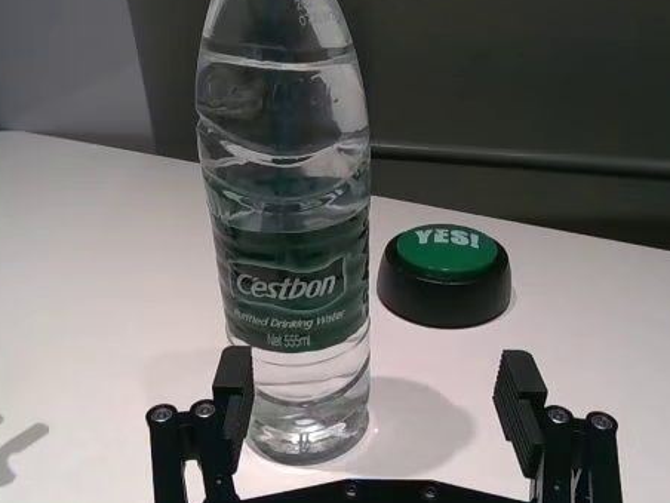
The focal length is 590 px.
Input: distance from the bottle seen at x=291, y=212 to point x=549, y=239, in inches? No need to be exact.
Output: 12 in
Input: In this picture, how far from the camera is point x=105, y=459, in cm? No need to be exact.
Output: 27 cm
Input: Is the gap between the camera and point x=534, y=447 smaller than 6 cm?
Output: nope
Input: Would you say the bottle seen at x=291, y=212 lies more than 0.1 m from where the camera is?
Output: yep
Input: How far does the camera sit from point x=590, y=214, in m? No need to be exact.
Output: 0.92 m
